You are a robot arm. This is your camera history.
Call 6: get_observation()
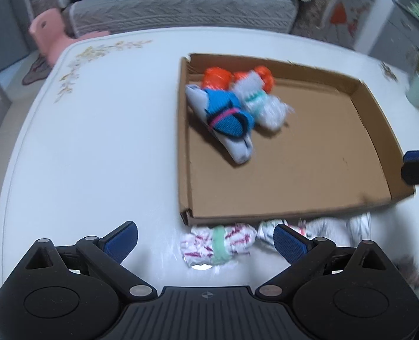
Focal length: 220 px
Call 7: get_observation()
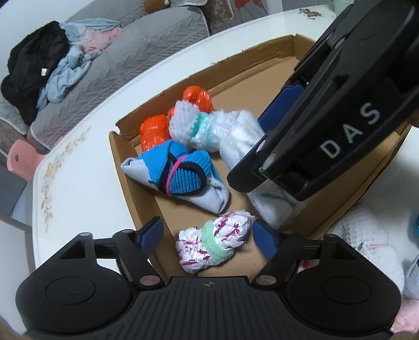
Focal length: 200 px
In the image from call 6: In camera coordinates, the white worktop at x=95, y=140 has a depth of 25 centimeters.
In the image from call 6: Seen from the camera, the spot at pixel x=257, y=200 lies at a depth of 23 centimeters.
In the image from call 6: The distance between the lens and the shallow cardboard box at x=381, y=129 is 26 centimeters.
